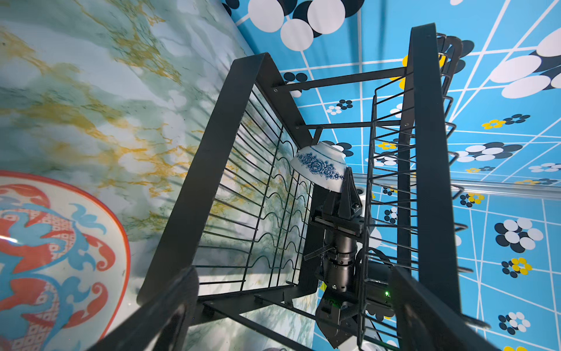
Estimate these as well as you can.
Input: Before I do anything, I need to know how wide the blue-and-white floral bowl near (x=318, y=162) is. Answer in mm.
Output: 89 mm
